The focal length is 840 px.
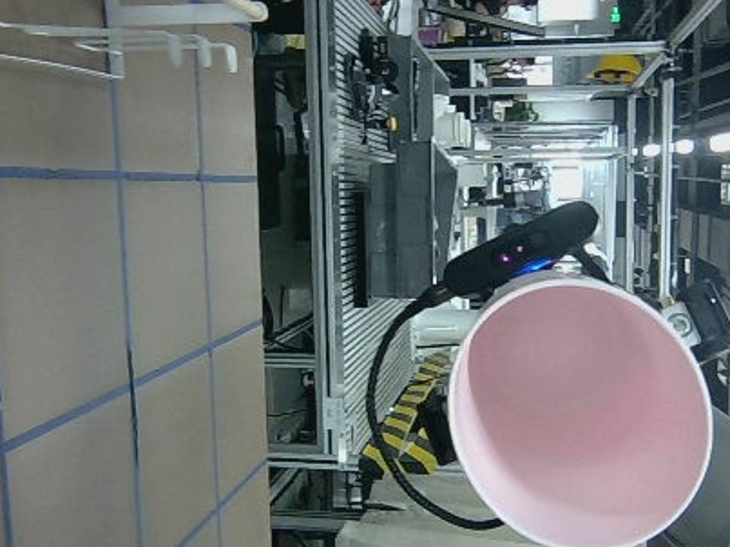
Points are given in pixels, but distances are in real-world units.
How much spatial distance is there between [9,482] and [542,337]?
0.397 meters

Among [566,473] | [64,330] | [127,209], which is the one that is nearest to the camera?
[566,473]

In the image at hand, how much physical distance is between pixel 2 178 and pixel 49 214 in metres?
0.052

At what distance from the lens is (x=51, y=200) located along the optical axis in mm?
618

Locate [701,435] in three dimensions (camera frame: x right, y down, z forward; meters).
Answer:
(0.144, 0.069, 0.351)

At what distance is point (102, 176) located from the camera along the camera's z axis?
675 millimetres

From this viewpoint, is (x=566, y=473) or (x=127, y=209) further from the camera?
(x=127, y=209)

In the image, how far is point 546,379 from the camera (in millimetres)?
409

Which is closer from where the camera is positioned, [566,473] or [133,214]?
[566,473]

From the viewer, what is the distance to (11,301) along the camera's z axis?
583mm

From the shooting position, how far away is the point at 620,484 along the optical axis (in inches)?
14.61

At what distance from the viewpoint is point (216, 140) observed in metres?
0.853

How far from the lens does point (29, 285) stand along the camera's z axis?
1.968 ft

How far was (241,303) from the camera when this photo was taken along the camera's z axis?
914mm

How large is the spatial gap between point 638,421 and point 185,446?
0.542 m

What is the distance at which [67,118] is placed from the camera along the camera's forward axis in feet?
2.079

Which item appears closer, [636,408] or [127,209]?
[636,408]

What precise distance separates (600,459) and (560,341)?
0.193ft

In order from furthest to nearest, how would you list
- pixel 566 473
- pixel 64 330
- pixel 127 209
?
pixel 127 209 > pixel 64 330 > pixel 566 473

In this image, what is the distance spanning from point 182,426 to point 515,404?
0.485 metres

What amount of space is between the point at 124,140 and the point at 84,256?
109 mm

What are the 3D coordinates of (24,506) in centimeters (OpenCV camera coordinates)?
(-24.3, 16.6, 60.3)

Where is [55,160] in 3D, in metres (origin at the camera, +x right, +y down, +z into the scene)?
(-0.225, -0.082, 0.621)
